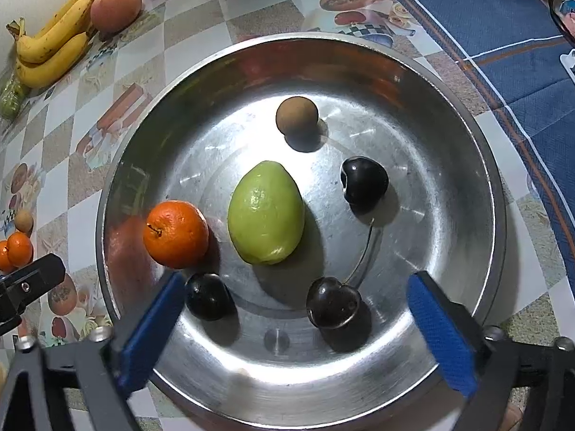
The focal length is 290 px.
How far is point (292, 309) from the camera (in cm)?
15.2
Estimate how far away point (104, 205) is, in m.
0.162
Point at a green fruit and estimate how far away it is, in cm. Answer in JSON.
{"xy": [265, 212], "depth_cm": 13.5}
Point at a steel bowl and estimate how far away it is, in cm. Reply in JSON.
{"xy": [260, 369], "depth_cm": 14.2}
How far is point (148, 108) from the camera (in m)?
0.179
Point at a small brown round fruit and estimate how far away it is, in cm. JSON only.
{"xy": [296, 116], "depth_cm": 16.6}
